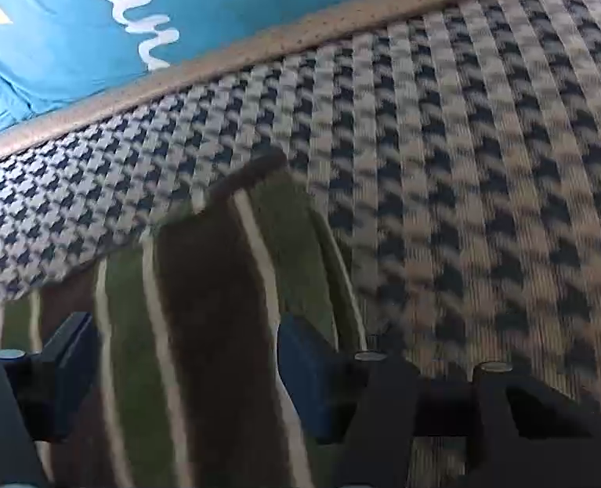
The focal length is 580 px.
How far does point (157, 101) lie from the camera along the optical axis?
0.414 metres

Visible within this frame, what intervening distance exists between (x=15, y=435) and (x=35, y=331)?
22.6cm

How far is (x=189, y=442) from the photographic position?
204mm

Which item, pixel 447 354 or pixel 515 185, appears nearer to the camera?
pixel 447 354

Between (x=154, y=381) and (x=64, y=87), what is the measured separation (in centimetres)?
32.7

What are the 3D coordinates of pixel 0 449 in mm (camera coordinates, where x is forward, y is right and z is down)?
(63, -36, 27)

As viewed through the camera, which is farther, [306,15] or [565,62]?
[306,15]

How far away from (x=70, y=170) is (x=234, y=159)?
150 millimetres

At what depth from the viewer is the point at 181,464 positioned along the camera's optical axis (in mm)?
201

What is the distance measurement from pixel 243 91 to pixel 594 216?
0.238 metres

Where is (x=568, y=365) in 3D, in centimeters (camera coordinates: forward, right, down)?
(19.4, 9.9, 4.5)

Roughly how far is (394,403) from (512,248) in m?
0.166

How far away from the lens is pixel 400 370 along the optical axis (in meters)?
0.096

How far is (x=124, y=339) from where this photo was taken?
0.238 meters

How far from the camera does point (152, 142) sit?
378 millimetres

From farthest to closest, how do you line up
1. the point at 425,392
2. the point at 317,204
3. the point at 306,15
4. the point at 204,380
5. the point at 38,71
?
the point at 38,71 → the point at 306,15 → the point at 317,204 → the point at 204,380 → the point at 425,392

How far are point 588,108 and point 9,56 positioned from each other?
44.6 centimetres

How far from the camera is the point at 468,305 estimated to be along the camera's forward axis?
0.227 m

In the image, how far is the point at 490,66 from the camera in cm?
29.4

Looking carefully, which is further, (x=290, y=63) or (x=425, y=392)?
(x=290, y=63)

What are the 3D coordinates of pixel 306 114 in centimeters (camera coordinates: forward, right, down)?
(33.1, 0.5, -7.4)

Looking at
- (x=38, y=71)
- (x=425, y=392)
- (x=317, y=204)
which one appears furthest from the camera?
(x=38, y=71)

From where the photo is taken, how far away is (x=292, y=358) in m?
0.114
